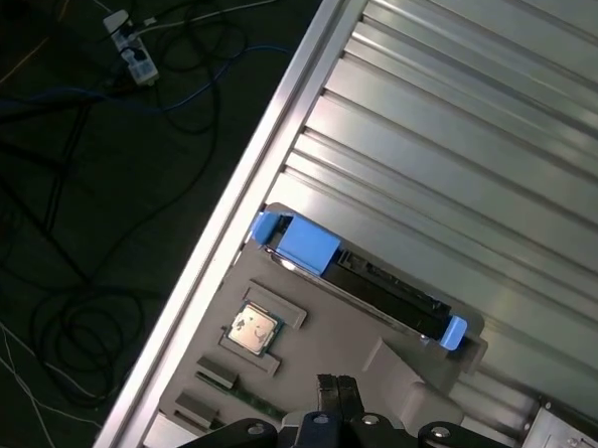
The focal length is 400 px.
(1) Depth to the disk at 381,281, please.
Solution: 20.0 cm from the camera.
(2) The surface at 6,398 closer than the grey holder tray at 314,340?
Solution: No.
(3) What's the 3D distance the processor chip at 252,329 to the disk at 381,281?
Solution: About 16.5 cm apart.
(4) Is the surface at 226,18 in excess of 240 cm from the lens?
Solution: No.
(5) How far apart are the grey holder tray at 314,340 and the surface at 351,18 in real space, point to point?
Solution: That's roughly 29.4 cm.
